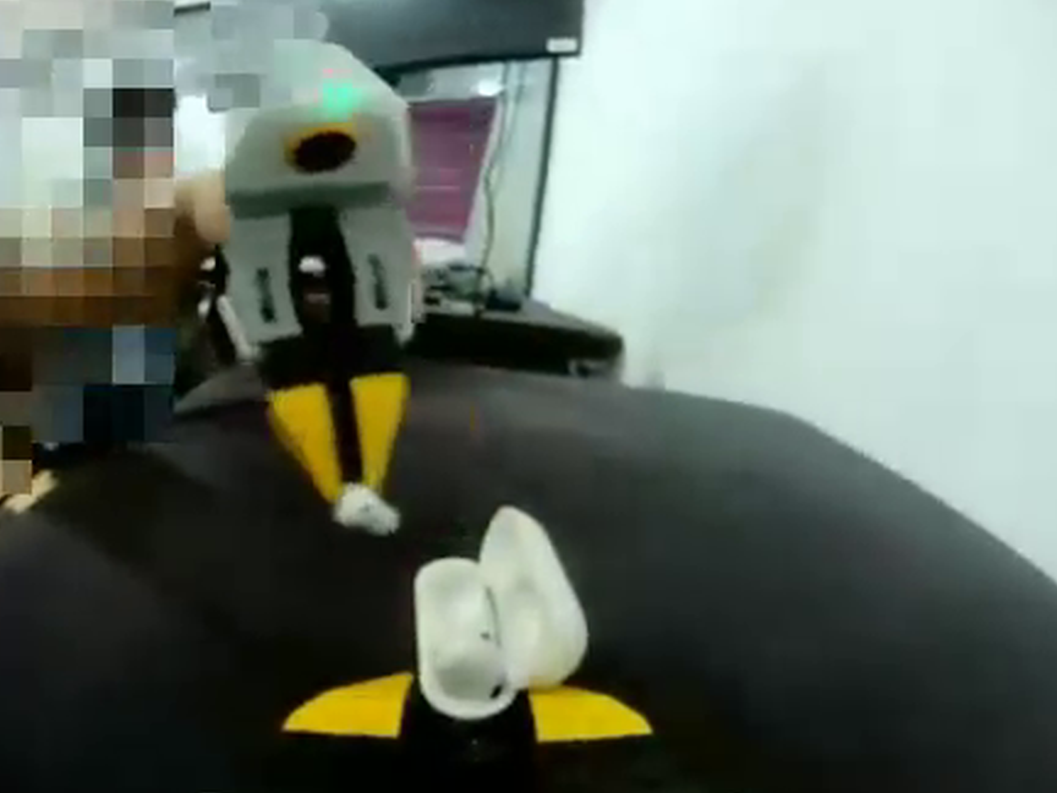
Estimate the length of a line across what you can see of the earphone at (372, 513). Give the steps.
True span ~ 2.6 cm
Opposite edges: (339, 497), (398, 527)
Span in the image = sqrt((398 - 339)**2 + (527 - 497)**2) = 66 px
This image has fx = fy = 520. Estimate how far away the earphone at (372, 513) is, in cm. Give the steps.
Distance from the camera = focal length * true span / span in the image = 520 * 2.6 / 66 = 20.5 cm
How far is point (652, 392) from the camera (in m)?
0.594
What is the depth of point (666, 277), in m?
1.022
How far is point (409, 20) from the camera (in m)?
0.488
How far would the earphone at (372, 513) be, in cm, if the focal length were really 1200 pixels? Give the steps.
Distance from the camera = focal length * true span / span in the image = 1200 * 2.6 / 66 = 47.3 cm
